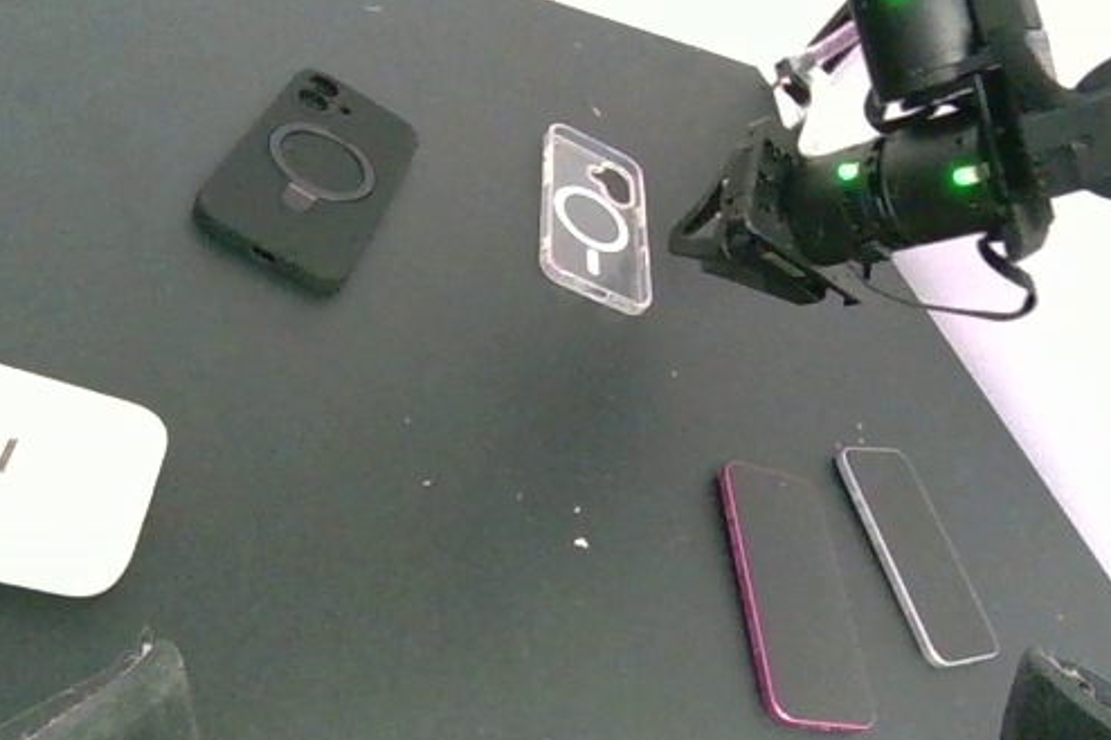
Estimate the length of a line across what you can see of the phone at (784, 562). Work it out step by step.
True size ≈ 15.1 cm
Edges: (761, 468), (825, 730)
Apparent size = √((825 − 761)² + (730 − 468)²) = 270 px
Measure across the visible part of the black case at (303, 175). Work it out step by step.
True size ≈ 7.4 cm
Edges: (244, 138), (379, 223)
Apparent size = √((379 − 244)² + (223 − 138)²) = 160 px
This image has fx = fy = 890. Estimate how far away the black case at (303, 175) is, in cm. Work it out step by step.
Distance = focal length × true size / apparent size = 890 × 7.4 / 160 = 41.2 cm
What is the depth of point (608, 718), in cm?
36.9
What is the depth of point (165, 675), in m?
0.09
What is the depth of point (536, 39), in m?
0.68
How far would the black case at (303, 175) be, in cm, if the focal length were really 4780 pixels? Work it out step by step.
Distance = focal length × true size / apparent size = 4780 × 7.4 / 160 = 221.1 cm
